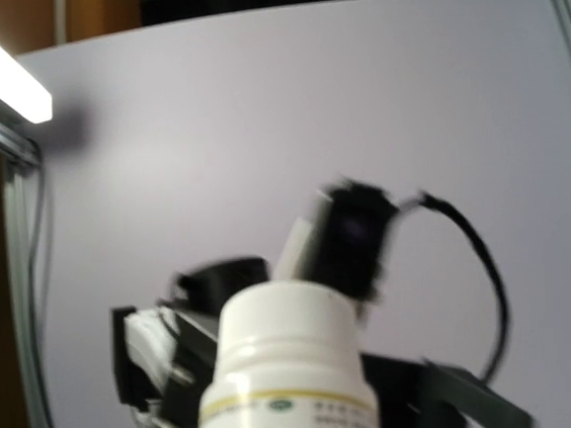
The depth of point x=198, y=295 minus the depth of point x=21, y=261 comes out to -51 centimetres.
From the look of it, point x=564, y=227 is 84 centimetres from the camera.
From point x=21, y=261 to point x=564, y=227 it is 94 centimetres.
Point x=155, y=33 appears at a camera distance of 91 centimetres.
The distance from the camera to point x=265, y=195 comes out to 85 centimetres.
